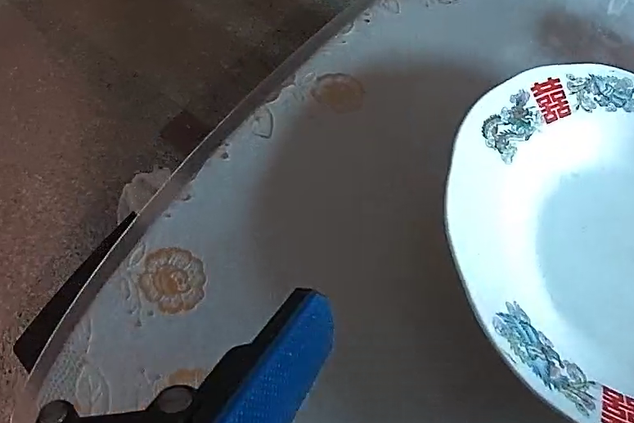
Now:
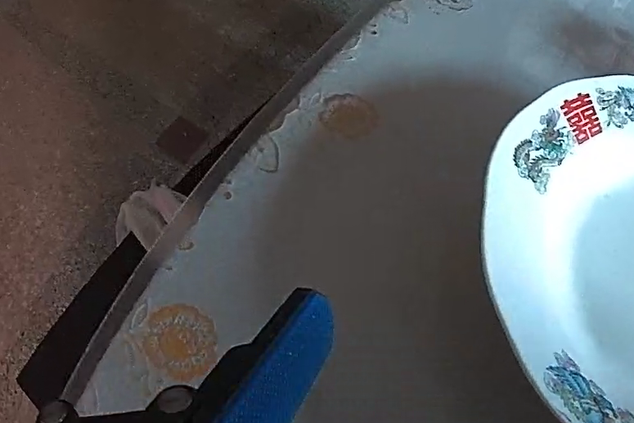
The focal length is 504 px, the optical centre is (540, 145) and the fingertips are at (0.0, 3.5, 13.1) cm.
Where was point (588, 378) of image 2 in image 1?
[538, 329]
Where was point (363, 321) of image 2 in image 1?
[338, 273]
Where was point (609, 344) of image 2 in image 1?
[567, 306]
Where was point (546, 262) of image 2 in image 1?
[509, 226]
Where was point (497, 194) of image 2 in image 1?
[463, 161]
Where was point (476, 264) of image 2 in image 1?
[440, 222]
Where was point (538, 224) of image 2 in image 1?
[502, 192]
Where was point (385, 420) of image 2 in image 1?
[351, 361]
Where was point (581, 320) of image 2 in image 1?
[540, 282]
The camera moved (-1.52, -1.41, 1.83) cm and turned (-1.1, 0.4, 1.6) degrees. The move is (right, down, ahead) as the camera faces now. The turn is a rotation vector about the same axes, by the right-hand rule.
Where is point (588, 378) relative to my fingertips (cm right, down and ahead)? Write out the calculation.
Match in image 1: (538, 329)
Lens distortion: too large to triangulate
Estimated depth ~ 15.0 cm
Right of the camera ~ 1.5 cm
Down from the camera ~ 7.5 cm
Offset = (right, down, depth) - fingertips = (1.5, 7.5, 15.0) - (0.0, 3.5, 13.1) = (1.5, 4.0, 1.9) cm
Would the fingertips close on that exact spot? no
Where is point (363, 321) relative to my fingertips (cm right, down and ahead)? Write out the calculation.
Match in image 1: (338, 273)
Lens distortion: too large to triangulate
Estimated depth ~ 15.6 cm
Right of the camera ~ -6.0 cm
Down from the camera ~ 6.0 cm
Offset = (right, down, depth) - fingertips = (-6.0, 6.0, 15.6) - (0.0, 3.5, 13.1) = (-6.0, 2.5, 2.5) cm
Would the fingertips close on that exact spot? no
